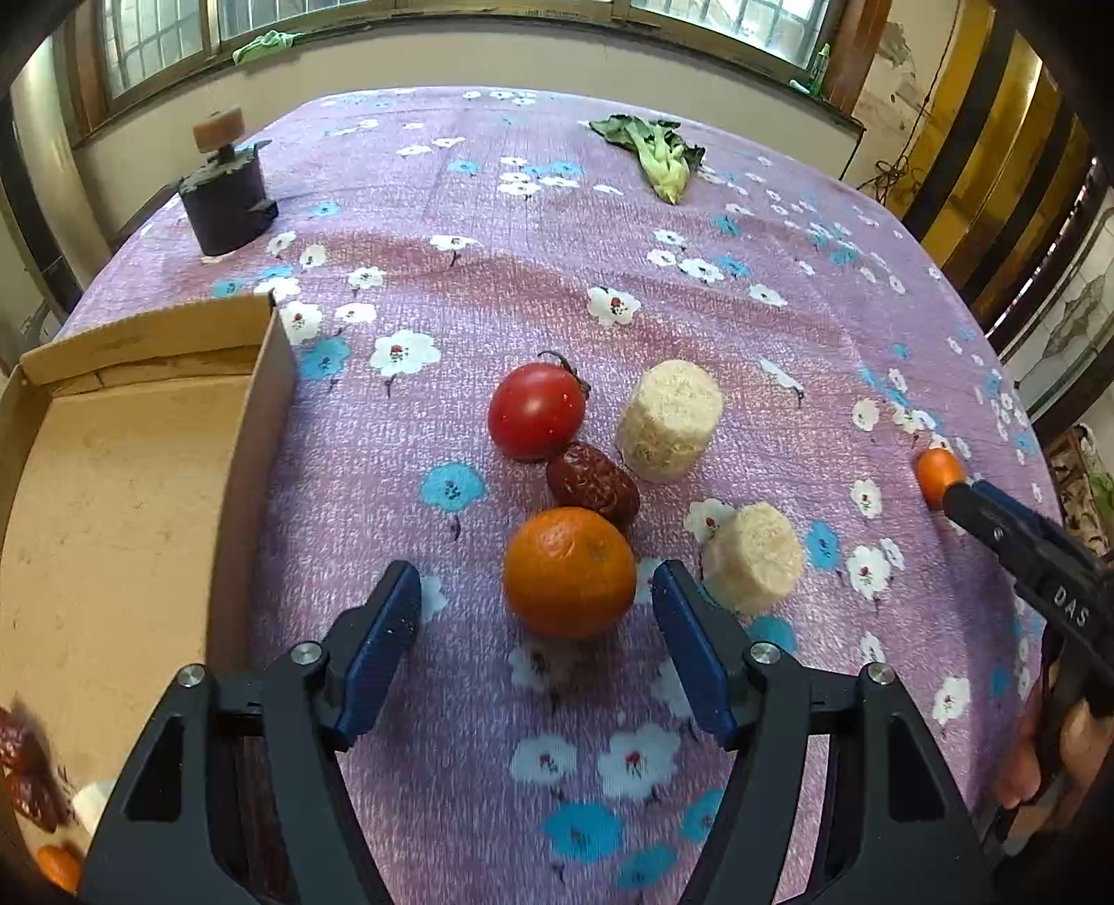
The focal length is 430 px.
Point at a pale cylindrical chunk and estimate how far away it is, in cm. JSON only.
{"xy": [670, 416], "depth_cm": 12.6}
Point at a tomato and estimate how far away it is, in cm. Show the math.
Position in the image: (535, 413)
Edges: (499, 448), (575, 371)
Apparent span = √((575 - 499)² + (448 - 371)²) = 108 px
Real span ≈ 3.4 cm
Distance from the camera = focal length × real span / apparent span = 430 × 3.4 / 108 = 13.5 cm
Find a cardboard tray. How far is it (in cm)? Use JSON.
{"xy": [175, 435], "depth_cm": 13.0}
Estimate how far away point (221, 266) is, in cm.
18.8
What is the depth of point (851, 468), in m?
0.159
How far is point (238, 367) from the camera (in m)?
0.145
